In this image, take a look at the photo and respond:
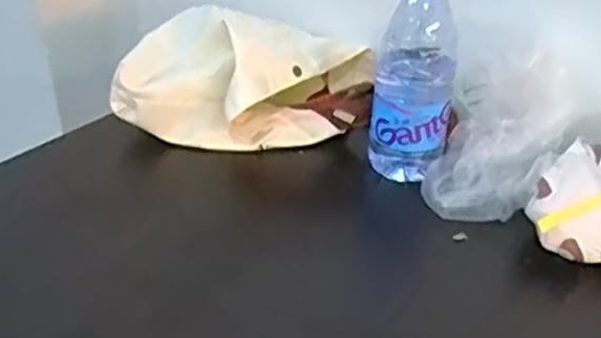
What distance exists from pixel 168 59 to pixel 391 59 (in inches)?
9.25

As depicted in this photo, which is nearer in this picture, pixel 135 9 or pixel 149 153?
pixel 149 153

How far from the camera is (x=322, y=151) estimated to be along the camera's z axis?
0.72 metres

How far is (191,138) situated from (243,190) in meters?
0.08

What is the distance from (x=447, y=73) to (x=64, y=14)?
0.69m

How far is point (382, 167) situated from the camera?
0.69 m

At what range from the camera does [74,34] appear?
1.01 meters

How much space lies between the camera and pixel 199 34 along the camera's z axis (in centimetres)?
72.2

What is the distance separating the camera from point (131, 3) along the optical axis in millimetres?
991

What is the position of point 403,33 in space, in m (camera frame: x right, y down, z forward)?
(0.089, -0.117, 0.611)

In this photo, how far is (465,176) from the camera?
0.63m

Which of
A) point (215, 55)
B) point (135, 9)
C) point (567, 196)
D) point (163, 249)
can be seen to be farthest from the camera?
point (135, 9)

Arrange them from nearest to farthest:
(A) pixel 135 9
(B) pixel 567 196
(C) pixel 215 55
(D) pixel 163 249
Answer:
(B) pixel 567 196 → (D) pixel 163 249 → (C) pixel 215 55 → (A) pixel 135 9

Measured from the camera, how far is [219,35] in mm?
698

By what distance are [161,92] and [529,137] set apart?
341 millimetres

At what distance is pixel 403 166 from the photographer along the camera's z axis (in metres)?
0.69

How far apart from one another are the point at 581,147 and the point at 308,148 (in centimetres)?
25.9

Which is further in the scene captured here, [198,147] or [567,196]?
[198,147]

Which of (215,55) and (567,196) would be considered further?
(215,55)

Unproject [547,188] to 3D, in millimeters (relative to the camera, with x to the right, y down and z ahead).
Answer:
(200, 16, 579)

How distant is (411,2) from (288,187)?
0.698 feet

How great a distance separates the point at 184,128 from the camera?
702 millimetres

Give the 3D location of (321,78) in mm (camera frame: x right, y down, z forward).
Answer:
(22, -97, 749)
